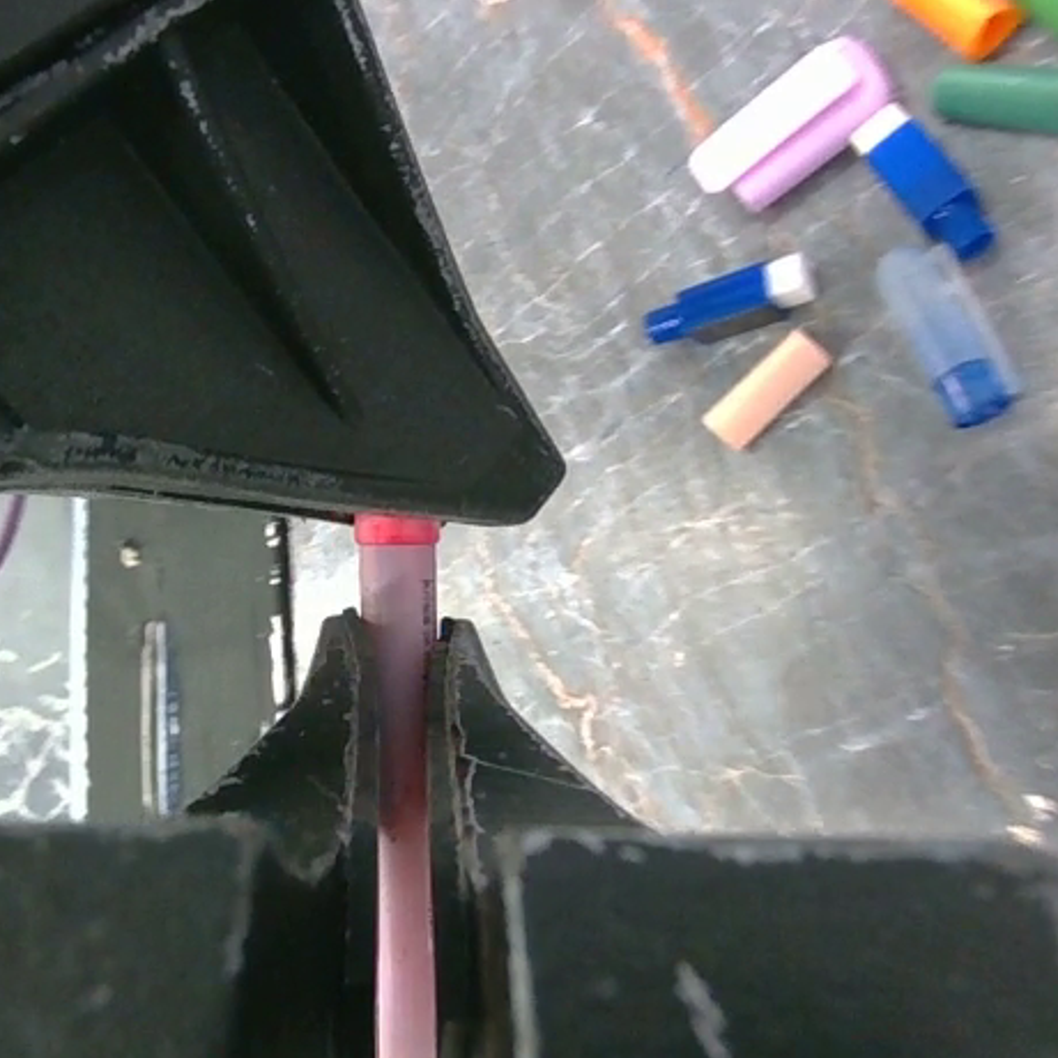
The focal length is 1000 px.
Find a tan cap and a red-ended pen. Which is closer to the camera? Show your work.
Tan cap: at (796, 362), depth ≈ 23.3 cm
Red-ended pen: at (396, 541), depth ≈ 13.4 cm
Depths: 13.4 < 23.3
Closer: red-ended pen
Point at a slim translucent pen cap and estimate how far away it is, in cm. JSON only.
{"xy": [939, 318], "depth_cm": 21.4}
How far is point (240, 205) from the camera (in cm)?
10.1
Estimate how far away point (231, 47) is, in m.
0.101
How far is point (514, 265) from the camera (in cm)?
30.1
